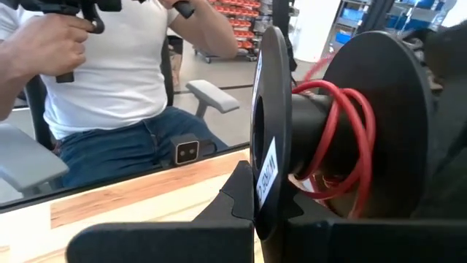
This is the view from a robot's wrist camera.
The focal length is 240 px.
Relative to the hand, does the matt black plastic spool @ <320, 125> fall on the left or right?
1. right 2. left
1
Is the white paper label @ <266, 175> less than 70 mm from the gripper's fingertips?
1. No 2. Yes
2
